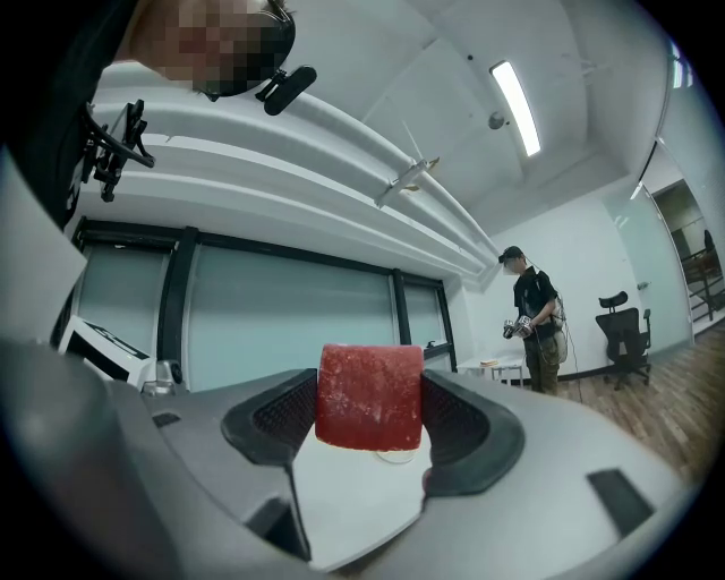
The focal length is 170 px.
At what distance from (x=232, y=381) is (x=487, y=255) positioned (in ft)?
9.90

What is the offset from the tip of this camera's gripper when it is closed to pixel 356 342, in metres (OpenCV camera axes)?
(-0.074, 0.350, 1.192)

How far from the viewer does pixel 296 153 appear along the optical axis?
2.116ft

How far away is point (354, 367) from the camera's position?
9.3 centimetres

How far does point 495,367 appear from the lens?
1.17 metres

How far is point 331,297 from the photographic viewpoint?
126.7 centimetres

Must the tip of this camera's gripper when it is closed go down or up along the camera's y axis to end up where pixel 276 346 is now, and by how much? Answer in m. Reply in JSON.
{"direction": "down", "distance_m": 0.282}

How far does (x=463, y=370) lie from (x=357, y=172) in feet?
7.39

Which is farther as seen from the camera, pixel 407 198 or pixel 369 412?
pixel 407 198

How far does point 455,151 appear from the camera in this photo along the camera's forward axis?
1.74m

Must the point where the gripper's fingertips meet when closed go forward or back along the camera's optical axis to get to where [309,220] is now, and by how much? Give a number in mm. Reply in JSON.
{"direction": "forward", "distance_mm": 812}

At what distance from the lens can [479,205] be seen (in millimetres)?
2666

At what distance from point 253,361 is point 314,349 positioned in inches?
15.32

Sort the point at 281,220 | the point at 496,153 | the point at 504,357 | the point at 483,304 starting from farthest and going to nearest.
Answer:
the point at 483,304 > the point at 496,153 > the point at 504,357 > the point at 281,220

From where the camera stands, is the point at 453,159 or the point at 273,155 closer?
the point at 273,155

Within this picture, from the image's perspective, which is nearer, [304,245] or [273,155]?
[273,155]

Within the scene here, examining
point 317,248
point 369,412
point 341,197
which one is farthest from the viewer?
point 317,248

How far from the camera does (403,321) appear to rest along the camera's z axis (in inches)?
60.57

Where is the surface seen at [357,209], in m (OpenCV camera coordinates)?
(-0.064, -0.564, 1.115)

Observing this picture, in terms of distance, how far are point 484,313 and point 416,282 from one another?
5.077ft

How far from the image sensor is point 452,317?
6.739ft

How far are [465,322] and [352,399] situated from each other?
2.22m

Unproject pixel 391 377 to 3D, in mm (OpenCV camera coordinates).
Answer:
(14, 48, 89)

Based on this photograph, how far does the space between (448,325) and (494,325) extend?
105.8 cm

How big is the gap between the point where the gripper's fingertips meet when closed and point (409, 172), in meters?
1.02

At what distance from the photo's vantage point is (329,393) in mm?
88

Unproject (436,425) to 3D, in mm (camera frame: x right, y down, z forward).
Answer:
(35, 68, 70)
